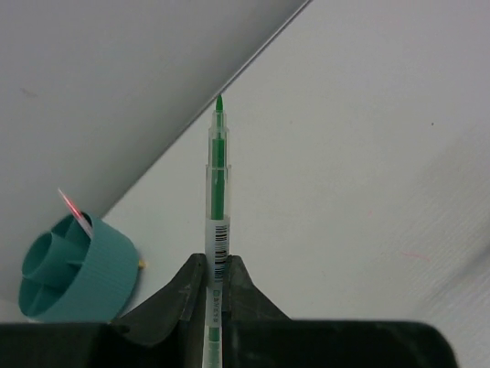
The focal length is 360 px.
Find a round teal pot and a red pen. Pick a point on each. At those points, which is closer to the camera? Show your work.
Round teal pot: at (77, 276), depth: about 40.0 cm
Red pen: at (73, 209), depth: about 46.5 cm
Compare the depths: 40.0 < 46.5
Closer to the camera: round teal pot
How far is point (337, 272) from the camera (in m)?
0.326
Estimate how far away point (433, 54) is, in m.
0.384
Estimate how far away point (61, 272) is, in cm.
43.1
